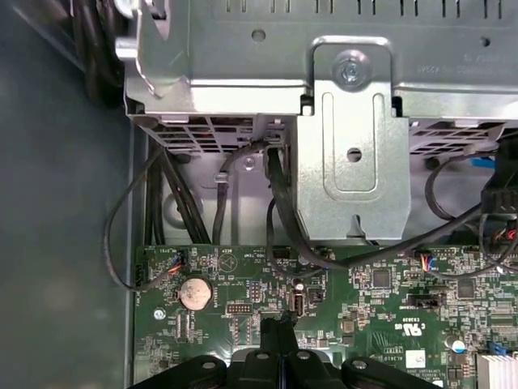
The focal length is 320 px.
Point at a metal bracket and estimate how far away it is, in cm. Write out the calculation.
Pixel: (351, 166)
Endpoints: (349, 36), (352, 220)
Size in pixels = sqrt((352 - 349)**2 + (220 - 36)**2) = 184 px
Real size ~ 8.0 cm
Depth = focal length * real size / size in pixels = 320 * 8.0 / 184 = 13.9 cm
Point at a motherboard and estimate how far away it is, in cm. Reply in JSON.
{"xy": [385, 311], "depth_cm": 21.4}
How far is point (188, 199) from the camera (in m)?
0.223
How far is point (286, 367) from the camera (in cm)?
11.0
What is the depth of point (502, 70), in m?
0.140
